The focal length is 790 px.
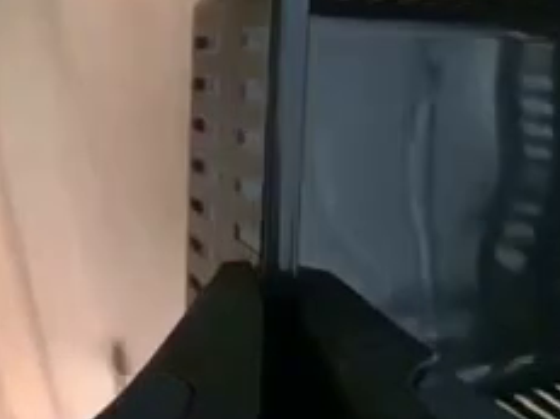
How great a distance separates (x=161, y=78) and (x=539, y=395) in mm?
138

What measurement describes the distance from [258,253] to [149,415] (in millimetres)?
47

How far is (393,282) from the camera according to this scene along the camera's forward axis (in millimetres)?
214

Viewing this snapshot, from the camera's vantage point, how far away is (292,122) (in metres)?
0.098

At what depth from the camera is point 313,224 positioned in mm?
200

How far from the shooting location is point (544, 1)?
0.619 feet

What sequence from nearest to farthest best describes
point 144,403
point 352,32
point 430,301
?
point 144,403 < point 352,32 < point 430,301

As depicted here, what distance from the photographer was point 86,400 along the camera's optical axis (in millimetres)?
255

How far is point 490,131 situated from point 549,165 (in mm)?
23

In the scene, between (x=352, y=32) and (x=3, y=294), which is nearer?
(x=352, y=32)

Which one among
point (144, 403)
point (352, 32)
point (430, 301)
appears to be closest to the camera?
point (144, 403)

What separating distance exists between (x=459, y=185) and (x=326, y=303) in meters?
0.134

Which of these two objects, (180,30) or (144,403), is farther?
(180,30)

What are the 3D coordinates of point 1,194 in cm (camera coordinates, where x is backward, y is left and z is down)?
(-22.3, 8.2, -0.4)

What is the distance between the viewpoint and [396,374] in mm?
75

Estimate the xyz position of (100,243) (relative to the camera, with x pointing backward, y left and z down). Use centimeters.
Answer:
(-23.7, 5.5, 1.0)

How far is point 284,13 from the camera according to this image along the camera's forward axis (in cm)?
9.6

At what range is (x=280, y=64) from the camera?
97mm

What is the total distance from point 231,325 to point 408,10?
0.135m

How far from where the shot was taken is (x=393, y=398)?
0.231ft

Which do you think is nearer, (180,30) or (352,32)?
(352,32)

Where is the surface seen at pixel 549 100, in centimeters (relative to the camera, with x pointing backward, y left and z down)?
(-22.8, -7.5, -3.1)

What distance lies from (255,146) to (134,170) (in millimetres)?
128
